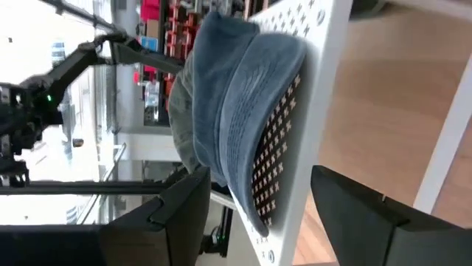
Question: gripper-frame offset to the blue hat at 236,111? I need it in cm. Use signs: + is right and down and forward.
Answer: (-1.1, -1.4, +6.1)

